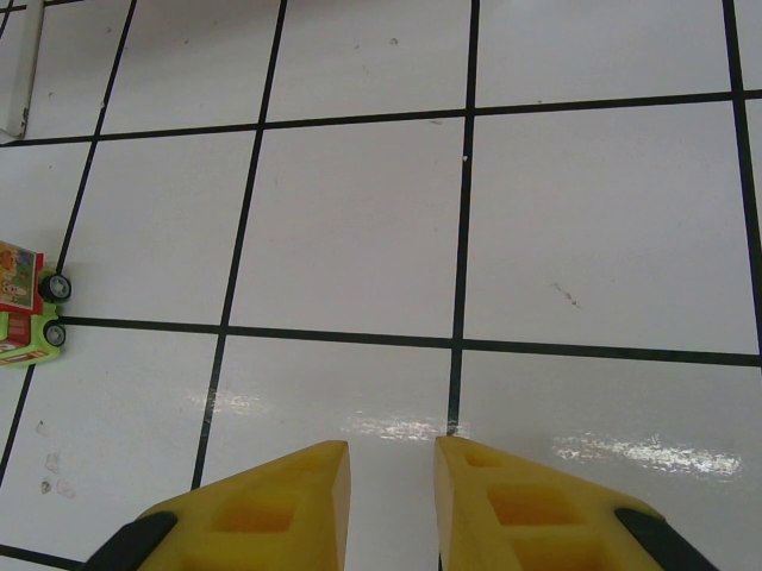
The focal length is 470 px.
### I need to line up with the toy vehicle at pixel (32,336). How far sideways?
Looks like 15.7 centimetres to the left.

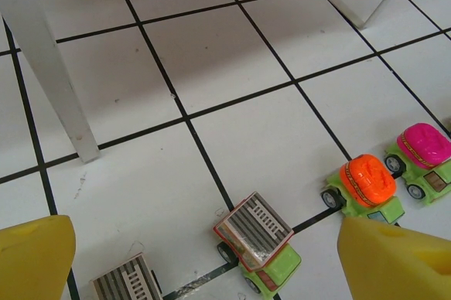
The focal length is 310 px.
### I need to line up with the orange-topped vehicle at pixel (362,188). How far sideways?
Looks like 9.3 centimetres to the right.

